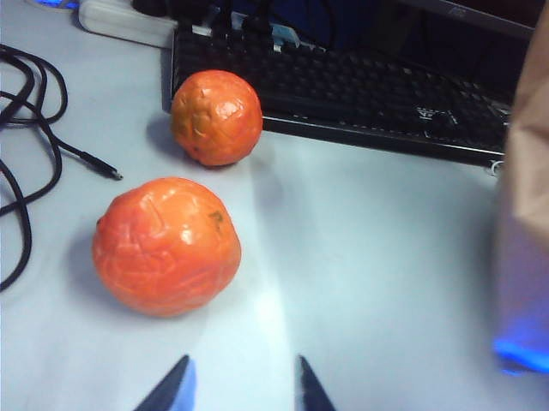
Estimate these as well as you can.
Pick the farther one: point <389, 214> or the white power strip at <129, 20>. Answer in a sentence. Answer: Between point <389, 214> and the white power strip at <129, 20>, the one lying at greater depth is the white power strip at <129, 20>.
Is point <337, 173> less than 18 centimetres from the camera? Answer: No
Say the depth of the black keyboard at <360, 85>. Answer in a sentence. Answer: The distance from the camera to the black keyboard at <360, 85> comes out to 46.3 centimetres.
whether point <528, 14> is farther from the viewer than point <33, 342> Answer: Yes
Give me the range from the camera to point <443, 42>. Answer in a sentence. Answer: The photo places point <443, 42> at a depth of 58.1 centimetres.
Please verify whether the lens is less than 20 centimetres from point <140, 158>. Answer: No
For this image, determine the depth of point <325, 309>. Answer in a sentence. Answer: Point <325, 309> sits 27.0 centimetres from the camera.
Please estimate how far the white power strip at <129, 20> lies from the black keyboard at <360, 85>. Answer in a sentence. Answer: The distance separating the white power strip at <129, 20> and the black keyboard at <360, 85> is roughly 27.1 centimetres.
